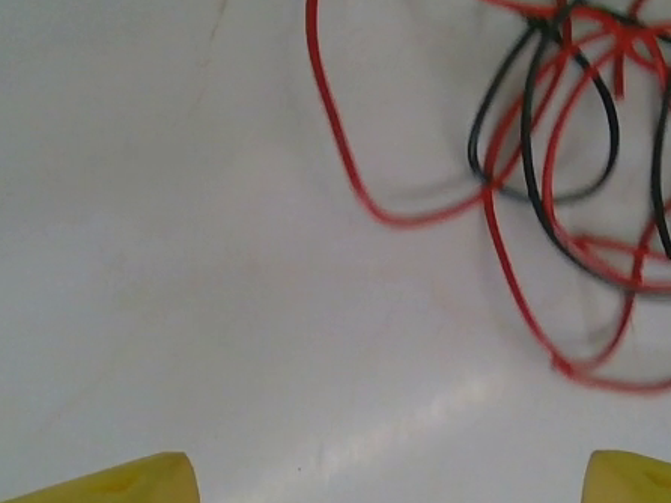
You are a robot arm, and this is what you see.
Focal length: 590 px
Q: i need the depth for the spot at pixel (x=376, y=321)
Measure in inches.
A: about 7.8 inches
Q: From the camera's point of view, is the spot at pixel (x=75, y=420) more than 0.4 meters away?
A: no
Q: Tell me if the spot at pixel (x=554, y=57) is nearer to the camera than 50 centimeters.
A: yes
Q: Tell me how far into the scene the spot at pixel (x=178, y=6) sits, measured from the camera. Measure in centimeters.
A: about 17.5 centimeters
